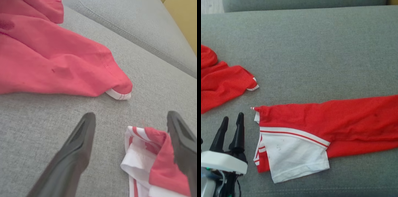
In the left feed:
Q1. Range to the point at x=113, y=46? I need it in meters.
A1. 0.318 m.

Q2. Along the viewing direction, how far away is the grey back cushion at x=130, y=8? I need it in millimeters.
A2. 614 mm.

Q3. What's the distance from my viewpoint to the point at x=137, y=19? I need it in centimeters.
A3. 58.8 cm.

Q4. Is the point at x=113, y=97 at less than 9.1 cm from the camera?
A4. No.

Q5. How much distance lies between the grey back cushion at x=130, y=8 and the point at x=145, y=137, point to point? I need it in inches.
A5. 22.5 in.

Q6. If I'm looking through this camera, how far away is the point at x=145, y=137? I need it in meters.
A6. 0.161 m.

